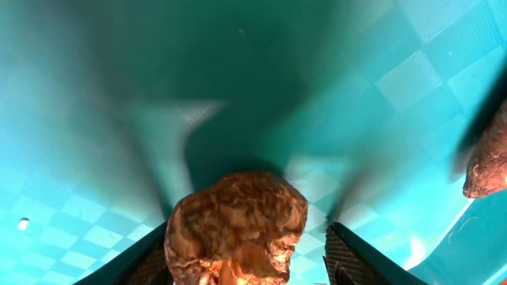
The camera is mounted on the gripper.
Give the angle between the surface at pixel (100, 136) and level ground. roughly 0°
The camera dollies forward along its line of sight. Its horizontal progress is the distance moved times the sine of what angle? roughly 37°
